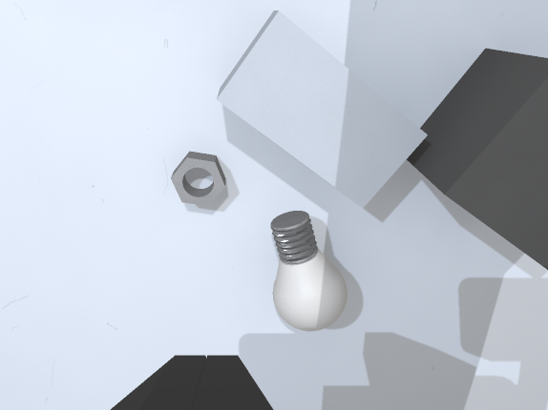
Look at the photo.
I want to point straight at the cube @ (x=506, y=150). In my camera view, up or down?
up
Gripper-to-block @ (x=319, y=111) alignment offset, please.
3.2 cm to the right, then 3.6 cm up
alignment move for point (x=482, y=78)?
9.3 cm to the right, then 4.6 cm up
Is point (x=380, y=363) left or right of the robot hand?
right
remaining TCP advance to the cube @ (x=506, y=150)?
roughly 7.3 cm
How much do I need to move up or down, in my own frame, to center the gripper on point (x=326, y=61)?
5.3 cm up
